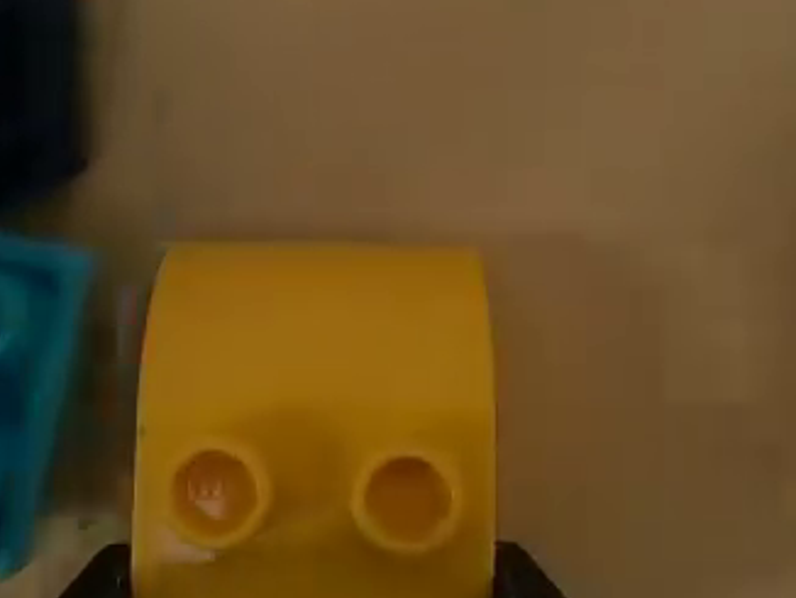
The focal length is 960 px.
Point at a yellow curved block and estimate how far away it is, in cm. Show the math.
Pixel: (313, 513)
Opposite edges: (132, 535), (490, 541)
Size in the image = √((490 − 132)² + (541 − 535)²) = 358 px
True size ≈ 3.2 cm
Distance from the camera = focal length × true size ÷ size in the image = 960 × 3.2 ÷ 358 = 8.6 cm
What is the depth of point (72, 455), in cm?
11.4
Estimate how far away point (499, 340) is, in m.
0.104
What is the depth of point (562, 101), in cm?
10.5
